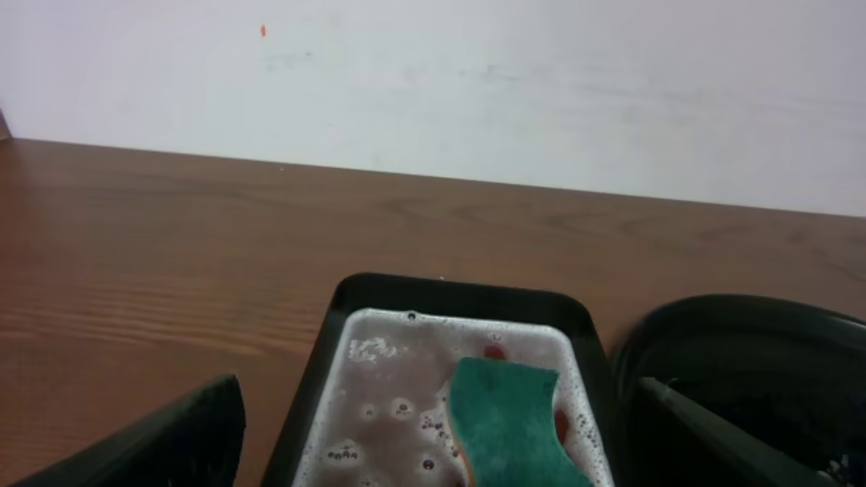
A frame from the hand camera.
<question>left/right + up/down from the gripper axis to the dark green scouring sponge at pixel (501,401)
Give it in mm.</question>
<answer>Right by 39 mm and down by 125 mm.</answer>
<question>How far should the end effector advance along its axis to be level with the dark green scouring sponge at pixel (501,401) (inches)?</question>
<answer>4.8 in.</answer>
